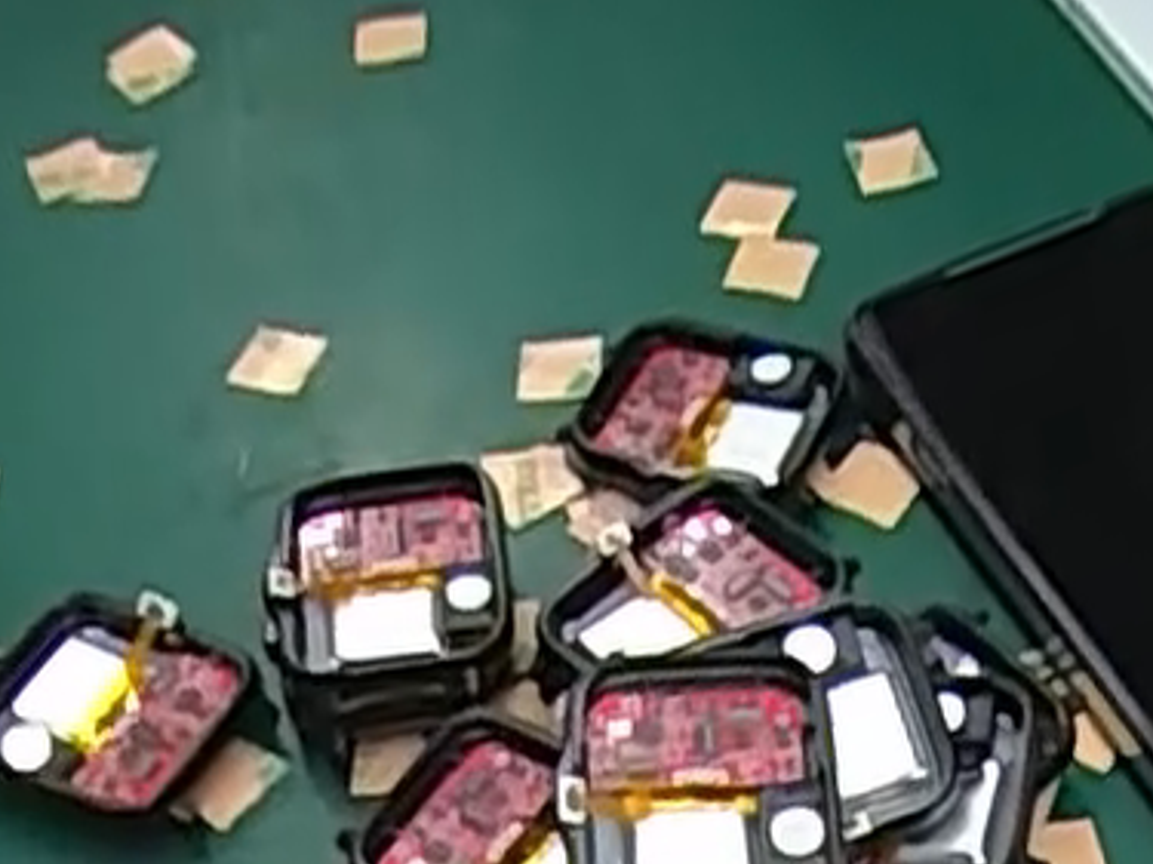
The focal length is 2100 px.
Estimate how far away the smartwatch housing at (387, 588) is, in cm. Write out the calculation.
Edges: (342, 475), (342, 750)
True size ≈ 4.5 cm
Size in the image = 750 − 475 = 275 px
Distance = focal length × true size / size in the image = 2100 × 4.5 / 275 = 34.4 cm
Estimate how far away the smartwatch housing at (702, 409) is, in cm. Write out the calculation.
Edges: (577, 408), (838, 408)
True size ≈ 4.6 cm
Size in the image = 838 − 577 = 261 px
Distance = focal length × true size / size in the image = 2100 × 4.6 / 261 = 37.0 cm
